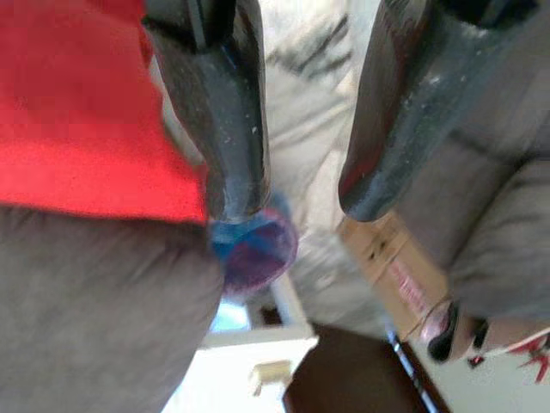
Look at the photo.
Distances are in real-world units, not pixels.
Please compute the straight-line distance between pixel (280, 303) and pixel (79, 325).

I'd say 75.4 centimetres.

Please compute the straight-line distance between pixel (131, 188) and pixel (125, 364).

I'd say 18.7 centimetres.

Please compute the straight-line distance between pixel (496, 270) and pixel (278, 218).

I'd say 39.6 centimetres.

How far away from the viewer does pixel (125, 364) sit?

About 34.6 centimetres.

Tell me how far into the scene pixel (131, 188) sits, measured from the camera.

That's 29.3 centimetres.

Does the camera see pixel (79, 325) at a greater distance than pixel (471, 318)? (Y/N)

N

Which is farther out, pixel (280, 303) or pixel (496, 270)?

Probably pixel (280, 303).

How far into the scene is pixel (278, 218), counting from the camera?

Roughly 71.4 centimetres from the viewpoint.

